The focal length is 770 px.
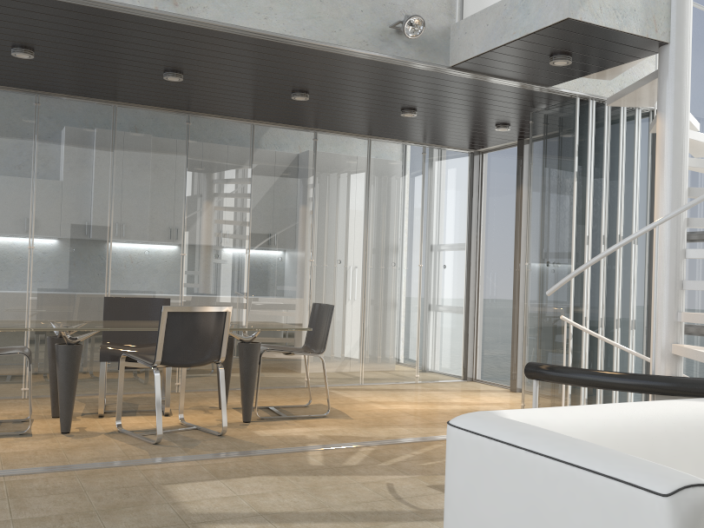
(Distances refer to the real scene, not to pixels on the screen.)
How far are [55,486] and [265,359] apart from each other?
12.6ft

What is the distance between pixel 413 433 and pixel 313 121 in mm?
3404

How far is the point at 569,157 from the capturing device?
6.21m

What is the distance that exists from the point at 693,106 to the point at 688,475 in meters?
5.35

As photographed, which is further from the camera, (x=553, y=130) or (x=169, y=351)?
(x=553, y=130)

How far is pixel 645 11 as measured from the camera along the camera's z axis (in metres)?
4.71

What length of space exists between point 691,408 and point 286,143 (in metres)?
5.78

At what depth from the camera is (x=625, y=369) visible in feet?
21.1

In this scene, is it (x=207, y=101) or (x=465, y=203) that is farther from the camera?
(x=465, y=203)

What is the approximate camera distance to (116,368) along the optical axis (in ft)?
23.7

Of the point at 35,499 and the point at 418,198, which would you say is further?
the point at 418,198

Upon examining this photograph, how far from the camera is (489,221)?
29.0 ft

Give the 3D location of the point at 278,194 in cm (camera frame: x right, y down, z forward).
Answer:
(-75, -71, 791)

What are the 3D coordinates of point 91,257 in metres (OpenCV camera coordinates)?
(-2.37, -0.06, 7.13)

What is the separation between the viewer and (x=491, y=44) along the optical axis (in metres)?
5.10

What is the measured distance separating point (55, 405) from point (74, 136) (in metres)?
2.49

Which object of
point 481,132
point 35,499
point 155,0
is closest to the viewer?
point 35,499

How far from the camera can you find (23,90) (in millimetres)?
6854

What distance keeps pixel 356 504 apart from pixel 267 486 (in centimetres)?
57

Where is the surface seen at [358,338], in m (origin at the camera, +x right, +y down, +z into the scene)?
(0.07, 0.80, 8.33)

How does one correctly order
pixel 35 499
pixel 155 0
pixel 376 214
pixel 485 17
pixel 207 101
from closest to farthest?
pixel 35 499 → pixel 155 0 → pixel 485 17 → pixel 207 101 → pixel 376 214

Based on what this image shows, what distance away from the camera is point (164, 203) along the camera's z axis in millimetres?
7393

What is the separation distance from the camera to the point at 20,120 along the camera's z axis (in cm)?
684
